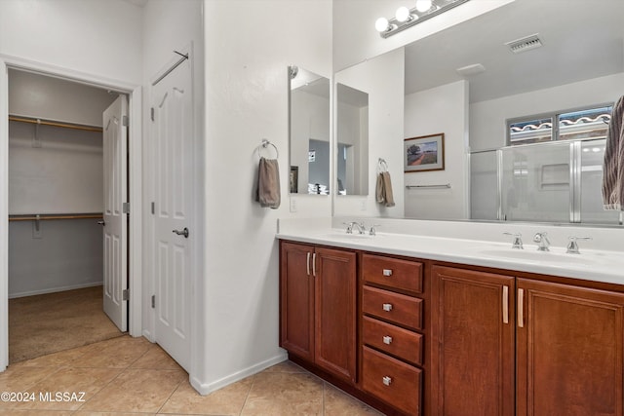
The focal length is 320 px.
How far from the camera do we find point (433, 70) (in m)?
2.04

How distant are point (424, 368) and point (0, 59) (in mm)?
2999

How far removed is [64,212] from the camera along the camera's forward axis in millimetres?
3805

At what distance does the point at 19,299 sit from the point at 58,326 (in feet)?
3.92

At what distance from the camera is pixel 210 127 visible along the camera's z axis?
1.85 meters

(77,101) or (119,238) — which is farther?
(77,101)

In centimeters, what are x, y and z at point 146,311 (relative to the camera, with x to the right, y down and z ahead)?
(-134, 84, 261)

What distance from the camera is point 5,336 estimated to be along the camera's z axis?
2059 millimetres

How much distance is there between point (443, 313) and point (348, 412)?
0.81 m

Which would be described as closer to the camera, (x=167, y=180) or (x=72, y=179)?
(x=167, y=180)

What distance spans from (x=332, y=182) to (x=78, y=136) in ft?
10.9

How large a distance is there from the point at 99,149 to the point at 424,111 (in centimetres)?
393

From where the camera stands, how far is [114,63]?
2480 mm

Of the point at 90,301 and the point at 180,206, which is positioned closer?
the point at 180,206

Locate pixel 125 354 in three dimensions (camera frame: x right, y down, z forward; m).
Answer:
(-1.34, 1.05, 2.32)

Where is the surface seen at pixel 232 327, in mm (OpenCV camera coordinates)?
(-485, 732, 1966)

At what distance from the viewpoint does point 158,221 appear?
243 cm

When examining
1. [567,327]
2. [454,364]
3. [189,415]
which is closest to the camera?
[567,327]

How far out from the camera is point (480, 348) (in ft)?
4.08

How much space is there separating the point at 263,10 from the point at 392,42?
891 millimetres

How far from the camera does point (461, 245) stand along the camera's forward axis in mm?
1679

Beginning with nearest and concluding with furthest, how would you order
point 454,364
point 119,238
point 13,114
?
point 454,364, point 119,238, point 13,114

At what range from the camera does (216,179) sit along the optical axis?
6.18ft
